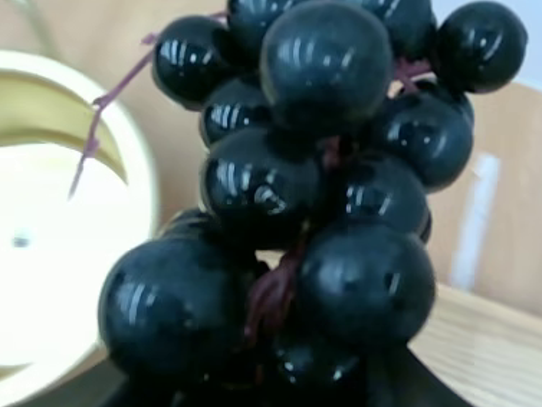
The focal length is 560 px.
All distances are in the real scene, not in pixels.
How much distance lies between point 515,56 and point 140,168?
0.187 metres

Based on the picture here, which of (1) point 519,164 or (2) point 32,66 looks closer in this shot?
(2) point 32,66

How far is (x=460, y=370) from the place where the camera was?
0.948 ft

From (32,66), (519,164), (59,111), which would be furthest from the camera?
(519,164)

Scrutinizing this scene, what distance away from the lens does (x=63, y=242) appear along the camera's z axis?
0.320 metres

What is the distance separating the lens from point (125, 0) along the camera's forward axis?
0.373m

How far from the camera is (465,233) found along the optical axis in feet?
1.049

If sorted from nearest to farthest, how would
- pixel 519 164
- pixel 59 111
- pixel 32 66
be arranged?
pixel 32 66 < pixel 59 111 < pixel 519 164

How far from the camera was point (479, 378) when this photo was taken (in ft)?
0.941

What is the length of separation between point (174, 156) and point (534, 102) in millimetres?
230

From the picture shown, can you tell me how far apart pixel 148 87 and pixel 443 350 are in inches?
9.16

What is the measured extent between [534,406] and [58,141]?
299 millimetres

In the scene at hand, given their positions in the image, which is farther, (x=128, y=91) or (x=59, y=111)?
(x=128, y=91)

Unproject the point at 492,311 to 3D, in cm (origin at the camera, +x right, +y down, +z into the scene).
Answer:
(11.6, 5.7, 28.4)

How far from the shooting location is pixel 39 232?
0.322 metres

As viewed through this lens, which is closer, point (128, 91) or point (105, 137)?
point (105, 137)

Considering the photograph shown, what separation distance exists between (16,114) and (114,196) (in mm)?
65

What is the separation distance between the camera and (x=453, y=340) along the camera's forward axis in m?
0.293

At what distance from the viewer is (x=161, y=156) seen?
0.340m

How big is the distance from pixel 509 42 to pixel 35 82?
0.240 metres

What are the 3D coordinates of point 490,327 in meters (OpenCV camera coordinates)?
(0.119, 0.067, 0.293)

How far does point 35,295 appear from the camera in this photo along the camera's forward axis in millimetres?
312

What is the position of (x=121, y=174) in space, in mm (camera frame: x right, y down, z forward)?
(-75, -15, 296)
